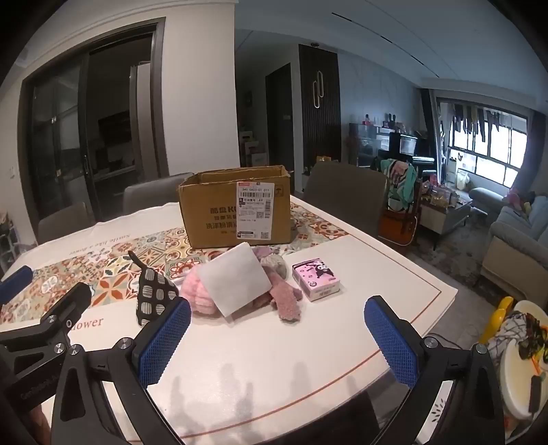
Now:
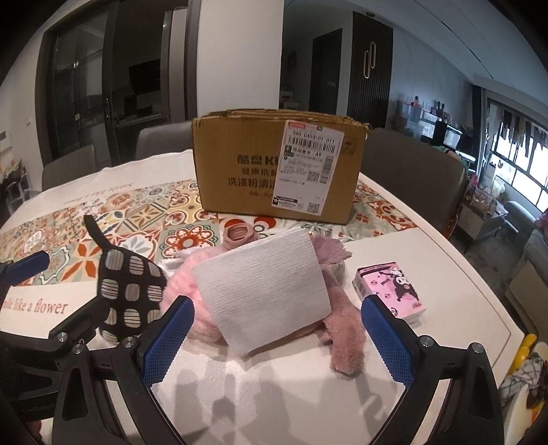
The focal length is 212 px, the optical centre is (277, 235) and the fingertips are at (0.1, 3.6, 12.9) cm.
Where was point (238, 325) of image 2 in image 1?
[222, 296]
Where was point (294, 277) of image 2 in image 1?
[245, 266]
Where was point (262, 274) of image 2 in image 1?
[229, 267]
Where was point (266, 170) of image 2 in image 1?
[229, 216]
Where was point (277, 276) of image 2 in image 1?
[237, 267]
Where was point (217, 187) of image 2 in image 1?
[199, 231]
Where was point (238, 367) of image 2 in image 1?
[226, 327]
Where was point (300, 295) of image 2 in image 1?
[251, 276]
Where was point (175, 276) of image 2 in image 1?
[184, 282]
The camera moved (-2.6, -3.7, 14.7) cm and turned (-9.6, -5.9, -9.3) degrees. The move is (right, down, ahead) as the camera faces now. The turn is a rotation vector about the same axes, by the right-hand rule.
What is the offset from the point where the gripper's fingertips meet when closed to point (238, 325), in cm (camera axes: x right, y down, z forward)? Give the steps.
Match in image 1: (222, 296)
Lens distortion: small
With the camera's turn undone = (222, 296) rotated by (9.6, 5.9, 9.3) degrees = (240, 251)
Disparity in y = 251 − 325 = -74 px
Pixels from centre = 251 − 235 = 16 px
Depth = (focal length × move down − pixels from centre × move ahead) / disparity = (212 × (-3.7) − 16 × 14.7) / (-74) = (-784.4 − 235.2) / (-74) = -1019.6 / (-74) = 13.8 cm
Right of the camera ≈ -2.7 cm
Down from the camera ≈ 6.3 cm
From the fingertips = (right, down, depth) − fingertips = (-2.7, 6.3, 13.8) − (0.1, 3.6, 12.9) = (-2.8, 2.7, 0.9) cm
If I closed now, would that point be between the fingertips? no
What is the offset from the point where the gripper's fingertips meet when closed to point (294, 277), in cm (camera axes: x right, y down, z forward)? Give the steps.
Match in image 1: (245, 266)
Lens distortion: small
With the camera's turn undone = (245, 266) rotated by (9.6, 5.9, 9.3) degrees = (266, 227)
Disparity in y = 227 − 277 = -50 px
Pixels from centre = 227 − 235 = -8 px
Depth = (focal length × move down − pixels from centre × move ahead) / disparity = (212 × (-3.7) − (-8) × 14.7) / (-50) = (-784.4 − (-117.6)) / (-50) = -666.8 / (-50) = 13.3 cm
Right of the camera = (x − centre x) × depth / focal length = (294 − 277) × 13.3 / 212 = 1.1 cm
Down from the camera = (y − centre y) × depth / focal length = (277 − 235) × 13.3 / 212 = 2.6 cm
From the fingertips = (right, down, depth) − fingertips = (1.1, 2.6, 13.3) − (0.1, 3.6, 12.9) = (1.0, -1.0, 0.4) cm
If I closed now, would that point be between the fingertips? maybe
